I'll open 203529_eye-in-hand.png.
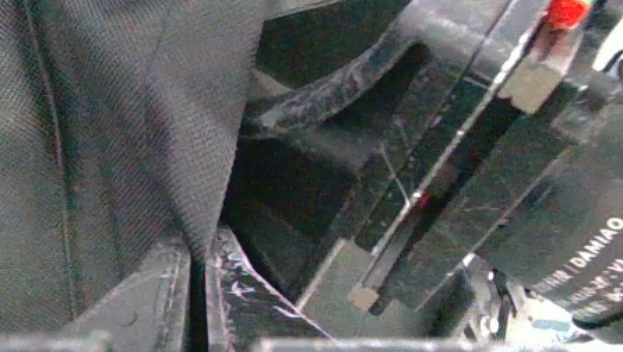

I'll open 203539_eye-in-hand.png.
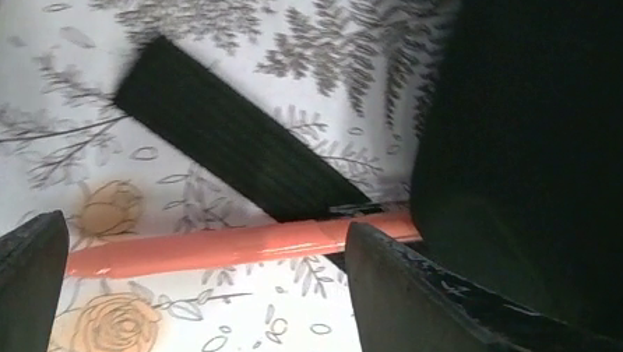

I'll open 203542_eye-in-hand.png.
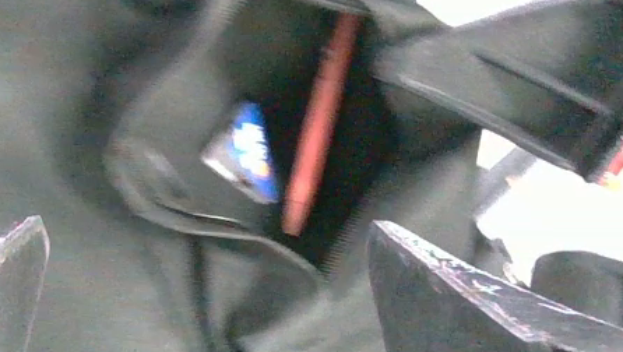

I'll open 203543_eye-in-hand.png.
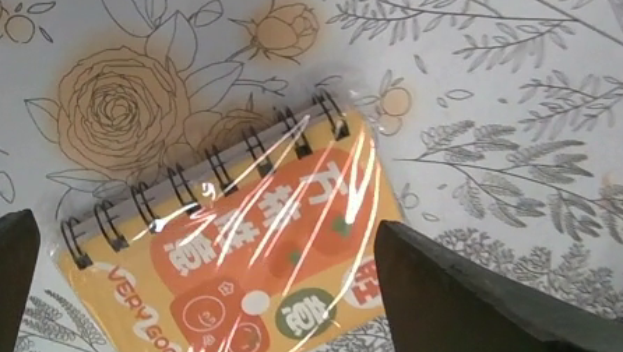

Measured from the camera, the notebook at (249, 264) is 20 cm away.
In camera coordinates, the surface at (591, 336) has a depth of 8 cm.
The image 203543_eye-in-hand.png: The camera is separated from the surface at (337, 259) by 21 cm.
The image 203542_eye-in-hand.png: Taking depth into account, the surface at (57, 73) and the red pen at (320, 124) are 14 cm apart.
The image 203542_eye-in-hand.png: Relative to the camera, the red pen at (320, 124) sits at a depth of 32 cm.
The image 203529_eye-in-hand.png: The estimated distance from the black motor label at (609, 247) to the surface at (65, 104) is 14 cm.
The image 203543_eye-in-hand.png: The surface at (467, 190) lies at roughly 22 cm from the camera.
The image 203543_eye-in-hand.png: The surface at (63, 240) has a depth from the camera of 19 cm.
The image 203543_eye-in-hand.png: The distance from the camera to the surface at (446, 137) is 21 cm.
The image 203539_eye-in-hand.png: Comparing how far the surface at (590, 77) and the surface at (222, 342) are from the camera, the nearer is the surface at (590, 77).
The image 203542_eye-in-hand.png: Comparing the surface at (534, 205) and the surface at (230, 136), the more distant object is the surface at (534, 205).
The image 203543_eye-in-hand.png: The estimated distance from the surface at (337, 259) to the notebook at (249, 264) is 3 cm.
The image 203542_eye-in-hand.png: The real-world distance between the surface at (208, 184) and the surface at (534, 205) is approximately 45 cm.
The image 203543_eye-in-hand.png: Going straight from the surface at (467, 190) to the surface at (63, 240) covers 14 cm.
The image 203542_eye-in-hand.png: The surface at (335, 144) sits 32 cm from the camera.
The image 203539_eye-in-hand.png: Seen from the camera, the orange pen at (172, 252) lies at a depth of 18 cm.
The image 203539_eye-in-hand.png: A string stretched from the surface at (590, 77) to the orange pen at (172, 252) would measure 12 cm.
